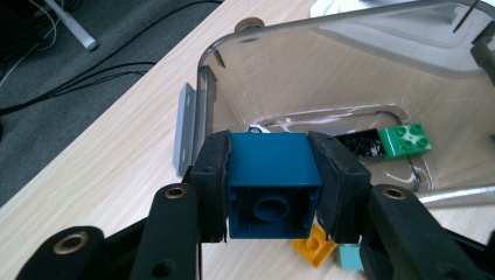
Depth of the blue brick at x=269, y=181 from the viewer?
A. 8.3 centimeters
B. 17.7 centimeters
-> A. 8.3 centimeters
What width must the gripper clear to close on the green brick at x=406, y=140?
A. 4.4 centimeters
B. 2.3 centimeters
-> A. 4.4 centimeters
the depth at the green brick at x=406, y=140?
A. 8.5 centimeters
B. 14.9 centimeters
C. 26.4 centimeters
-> C. 26.4 centimeters
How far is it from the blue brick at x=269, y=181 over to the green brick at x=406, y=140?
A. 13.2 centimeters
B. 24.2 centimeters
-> B. 24.2 centimeters
